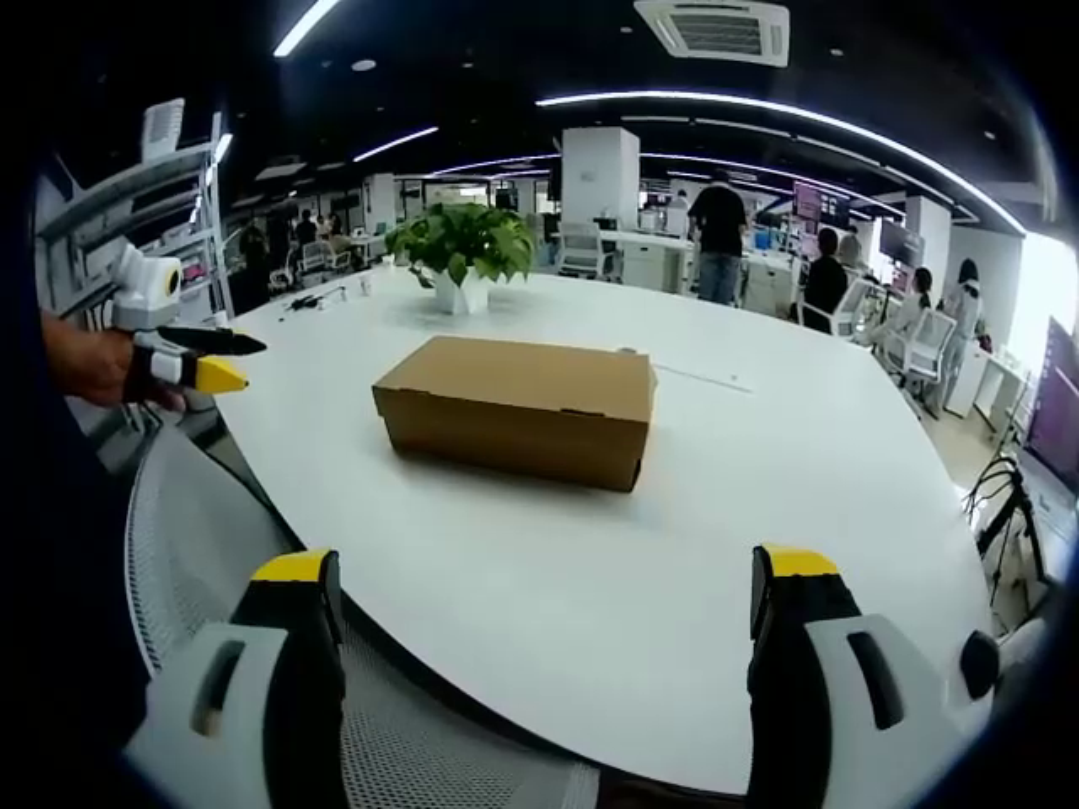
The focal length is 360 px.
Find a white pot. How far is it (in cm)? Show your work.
Pixel: (466, 299)
Opposite edges: (435, 291), (488, 291)
Size in pixels = 488 - 435 = 53 px
Physical size ≈ 14.0 cm
Depth = focal length × physical size / size in pixels = 360 × 14.0 / 53 = 95.1 cm
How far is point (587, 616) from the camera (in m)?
0.237
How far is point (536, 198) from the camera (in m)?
5.610
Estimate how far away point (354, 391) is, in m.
0.549
